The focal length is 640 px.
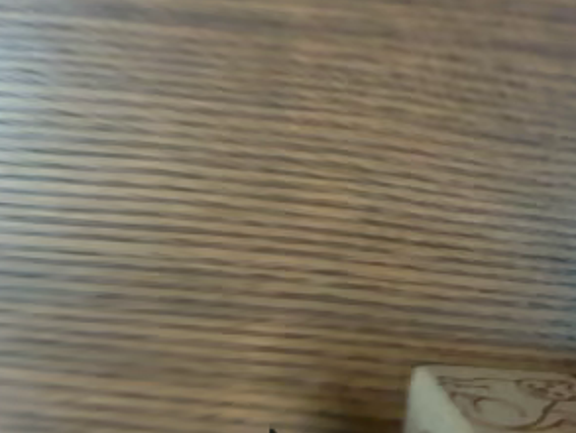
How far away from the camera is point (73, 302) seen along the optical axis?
0.352 ft

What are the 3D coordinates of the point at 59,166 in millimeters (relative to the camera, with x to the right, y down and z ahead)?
(-38, -8, 105)

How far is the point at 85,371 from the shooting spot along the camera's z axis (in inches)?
4.28

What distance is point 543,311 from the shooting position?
4.35 inches

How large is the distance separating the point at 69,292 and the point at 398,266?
56 mm

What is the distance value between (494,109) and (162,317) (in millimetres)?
66

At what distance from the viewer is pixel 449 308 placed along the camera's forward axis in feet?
0.36

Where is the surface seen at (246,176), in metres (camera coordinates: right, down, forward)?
(-0.007, -0.007, 0.106)

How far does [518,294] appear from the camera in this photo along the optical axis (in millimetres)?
110

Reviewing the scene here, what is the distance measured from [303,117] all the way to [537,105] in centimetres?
3.9

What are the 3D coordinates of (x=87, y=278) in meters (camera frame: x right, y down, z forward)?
(-0.034, 0.011, 0.107)

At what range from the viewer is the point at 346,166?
10.6 centimetres

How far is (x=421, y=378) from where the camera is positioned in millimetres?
108

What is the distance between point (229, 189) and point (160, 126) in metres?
0.01

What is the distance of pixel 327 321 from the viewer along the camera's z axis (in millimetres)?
109

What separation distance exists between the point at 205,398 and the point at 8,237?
4.3 centimetres

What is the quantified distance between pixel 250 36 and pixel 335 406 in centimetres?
6.4

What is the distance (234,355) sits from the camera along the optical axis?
109 mm
